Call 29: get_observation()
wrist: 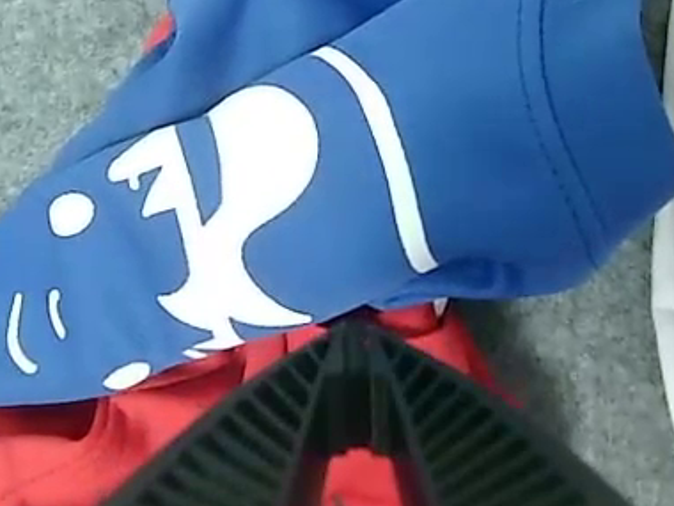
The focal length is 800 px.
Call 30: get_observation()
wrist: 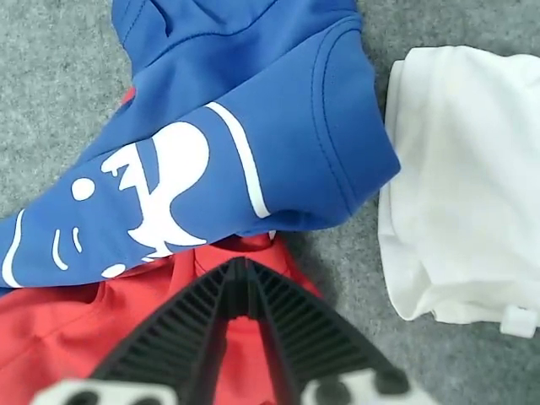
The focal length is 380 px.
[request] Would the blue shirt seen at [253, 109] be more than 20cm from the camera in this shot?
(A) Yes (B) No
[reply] (B) No
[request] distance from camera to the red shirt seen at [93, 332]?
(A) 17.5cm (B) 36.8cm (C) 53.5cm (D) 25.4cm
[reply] (A) 17.5cm
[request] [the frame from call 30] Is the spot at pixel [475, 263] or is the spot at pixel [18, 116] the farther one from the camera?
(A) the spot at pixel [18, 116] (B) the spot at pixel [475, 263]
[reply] (A) the spot at pixel [18, 116]
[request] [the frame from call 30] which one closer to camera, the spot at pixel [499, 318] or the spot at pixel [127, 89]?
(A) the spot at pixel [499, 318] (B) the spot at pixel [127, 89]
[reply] (A) the spot at pixel [499, 318]
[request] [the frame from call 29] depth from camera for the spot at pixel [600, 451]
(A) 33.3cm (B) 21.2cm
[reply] (B) 21.2cm
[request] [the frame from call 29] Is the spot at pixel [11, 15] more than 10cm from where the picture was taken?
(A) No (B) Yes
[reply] (B) Yes
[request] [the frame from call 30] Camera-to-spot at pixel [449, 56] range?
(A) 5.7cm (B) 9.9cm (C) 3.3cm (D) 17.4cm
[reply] (D) 17.4cm
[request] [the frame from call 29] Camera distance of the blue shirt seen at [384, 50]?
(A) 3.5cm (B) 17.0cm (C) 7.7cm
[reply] (B) 17.0cm
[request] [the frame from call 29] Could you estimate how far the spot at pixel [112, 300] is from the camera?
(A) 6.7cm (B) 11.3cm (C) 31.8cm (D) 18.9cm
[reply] (D) 18.9cm
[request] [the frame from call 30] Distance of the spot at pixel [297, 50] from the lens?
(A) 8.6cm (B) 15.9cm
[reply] (B) 15.9cm
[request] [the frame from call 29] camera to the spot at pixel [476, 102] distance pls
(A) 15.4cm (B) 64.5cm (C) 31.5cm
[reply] (A) 15.4cm
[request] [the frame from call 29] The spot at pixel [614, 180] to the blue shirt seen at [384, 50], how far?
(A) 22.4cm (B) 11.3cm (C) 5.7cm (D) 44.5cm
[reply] (C) 5.7cm
